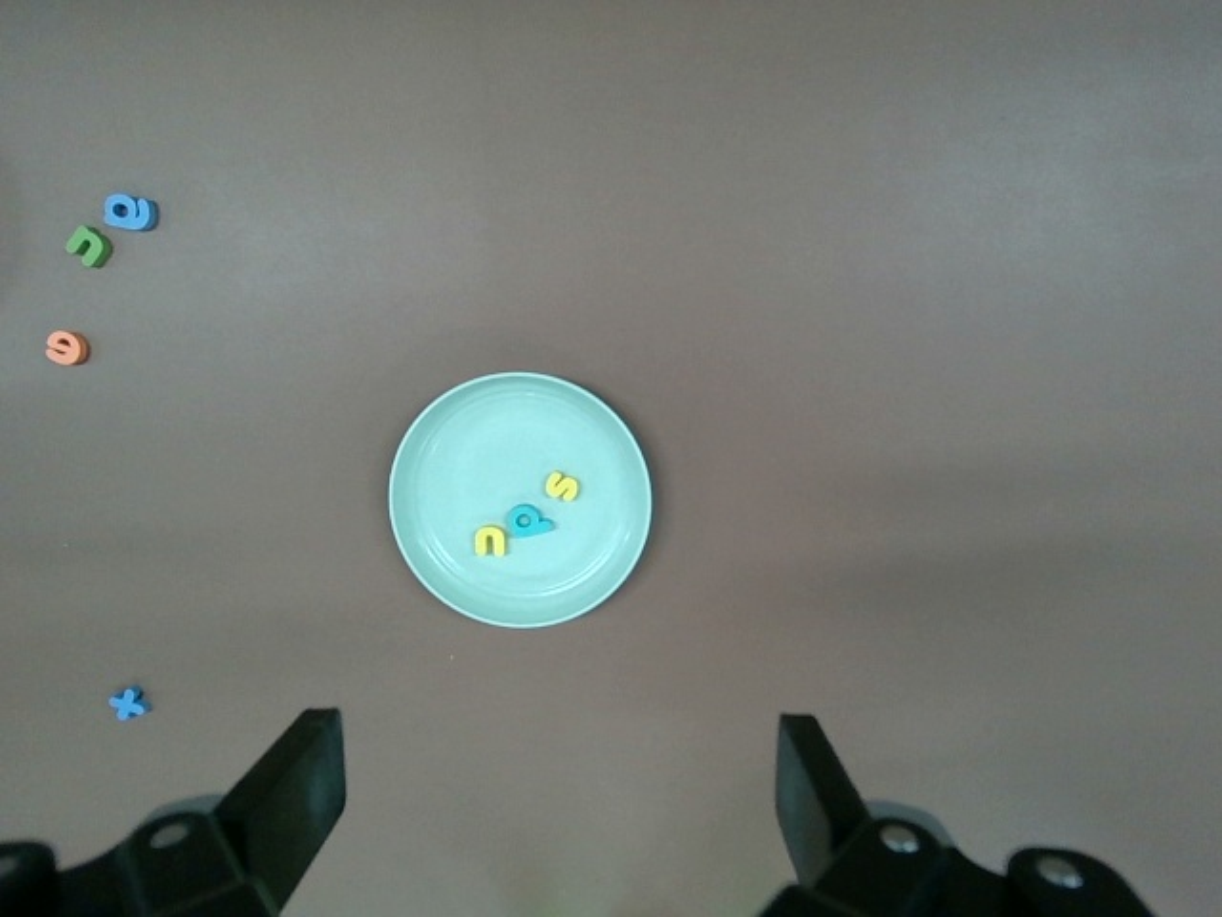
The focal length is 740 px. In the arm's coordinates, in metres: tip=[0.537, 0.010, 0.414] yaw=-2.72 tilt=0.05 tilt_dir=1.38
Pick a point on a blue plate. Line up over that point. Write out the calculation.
Blue plate: at (478, 457)
Going straight down, the gripper lands at: (612, 456)
Error right in the picture ≈ -0.105 m
Error up in the picture ≈ -0.001 m
Picture right, in the arm's axes = (cos(yaw), sin(yaw)) = (cos(-2.72), sin(-2.72)) = (-0.912, -0.409)
Picture up, in the arm's axes = (-sin(yaw), cos(yaw)) = (0.409, -0.912)
Move = error right × picture right + error up × picture up = -0.105 × (-0.912, -0.409) + (-0.001) × (0.409, -0.912) = (0.095, 0.044) m
New position = tip + move = (0.537, 0.010) + (0.095, 0.044) = (0.632, 0.054) m
Distance to move = √(0.095² + 0.044²) = 0.105 m
Lined up before the move (within 0.02 m)? 0.105 ≥ 0.02, so no
